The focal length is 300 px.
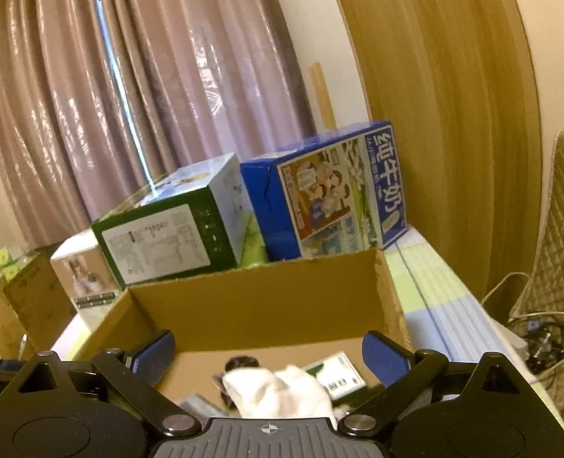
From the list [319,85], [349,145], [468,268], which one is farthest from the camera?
[319,85]

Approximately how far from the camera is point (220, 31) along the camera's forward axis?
119.8 centimetres

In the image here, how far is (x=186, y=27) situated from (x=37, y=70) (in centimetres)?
86.9

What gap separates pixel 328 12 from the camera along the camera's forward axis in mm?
565

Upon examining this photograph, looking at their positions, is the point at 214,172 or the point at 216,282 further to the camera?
the point at 214,172

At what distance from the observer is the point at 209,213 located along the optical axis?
0.397 meters

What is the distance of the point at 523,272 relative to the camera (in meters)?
0.721

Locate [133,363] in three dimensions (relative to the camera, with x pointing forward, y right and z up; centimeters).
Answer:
(8.3, -4.7, -4.2)

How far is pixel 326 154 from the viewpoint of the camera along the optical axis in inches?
17.33

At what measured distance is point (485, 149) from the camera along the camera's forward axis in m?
0.595

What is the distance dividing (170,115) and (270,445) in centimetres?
147.7

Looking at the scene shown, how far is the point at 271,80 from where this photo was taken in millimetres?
1287

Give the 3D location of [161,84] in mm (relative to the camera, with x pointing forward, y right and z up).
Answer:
(1246, -546, 684)

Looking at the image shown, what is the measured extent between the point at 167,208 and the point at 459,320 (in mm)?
420

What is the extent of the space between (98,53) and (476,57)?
153.8 cm

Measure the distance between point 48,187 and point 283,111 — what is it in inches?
54.16

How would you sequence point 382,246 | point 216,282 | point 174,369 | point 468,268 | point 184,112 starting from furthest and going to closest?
1. point 184,112
2. point 468,268
3. point 382,246
4. point 174,369
5. point 216,282

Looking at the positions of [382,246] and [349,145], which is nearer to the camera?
[349,145]

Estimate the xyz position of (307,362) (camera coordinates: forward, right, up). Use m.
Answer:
(0.361, 0.034, -0.167)

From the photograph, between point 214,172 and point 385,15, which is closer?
point 214,172

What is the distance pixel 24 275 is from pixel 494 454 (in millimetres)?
1444

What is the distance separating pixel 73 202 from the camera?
1368 mm

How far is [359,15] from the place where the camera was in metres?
0.492
